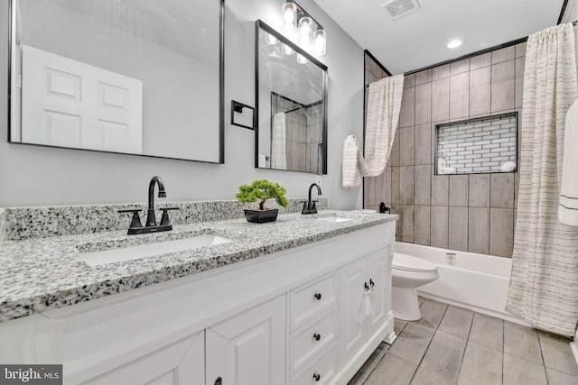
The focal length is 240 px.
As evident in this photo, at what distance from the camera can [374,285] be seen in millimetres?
1481

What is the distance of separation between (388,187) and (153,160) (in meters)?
2.75

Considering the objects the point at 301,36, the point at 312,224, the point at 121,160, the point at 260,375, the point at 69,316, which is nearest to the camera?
the point at 69,316

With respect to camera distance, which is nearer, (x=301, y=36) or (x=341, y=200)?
(x=301, y=36)

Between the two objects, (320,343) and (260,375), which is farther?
(320,343)

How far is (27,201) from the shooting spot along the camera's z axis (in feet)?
2.69

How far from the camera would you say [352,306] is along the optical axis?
1.26 m

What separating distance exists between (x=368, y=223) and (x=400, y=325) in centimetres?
116

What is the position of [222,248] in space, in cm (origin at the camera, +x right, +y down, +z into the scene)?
(-19, 16, 70)

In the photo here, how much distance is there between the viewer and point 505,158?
2549mm

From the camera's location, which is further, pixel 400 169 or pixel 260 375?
pixel 400 169

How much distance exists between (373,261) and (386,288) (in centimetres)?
36

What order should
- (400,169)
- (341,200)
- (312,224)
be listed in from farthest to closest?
(400,169) → (341,200) → (312,224)

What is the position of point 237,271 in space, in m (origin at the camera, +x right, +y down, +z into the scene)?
(-0.15, 0.23, 0.70)

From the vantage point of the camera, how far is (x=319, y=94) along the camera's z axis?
2.01 meters

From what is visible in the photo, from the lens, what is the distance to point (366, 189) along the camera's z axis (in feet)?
8.64

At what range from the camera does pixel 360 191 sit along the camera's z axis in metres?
2.56

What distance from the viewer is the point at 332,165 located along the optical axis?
219 cm

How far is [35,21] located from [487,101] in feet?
11.1

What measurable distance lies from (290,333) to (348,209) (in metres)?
1.64

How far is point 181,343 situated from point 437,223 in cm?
298

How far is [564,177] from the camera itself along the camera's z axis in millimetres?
1471

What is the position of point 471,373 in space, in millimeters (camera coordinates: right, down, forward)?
(1054, 1046, 1410)
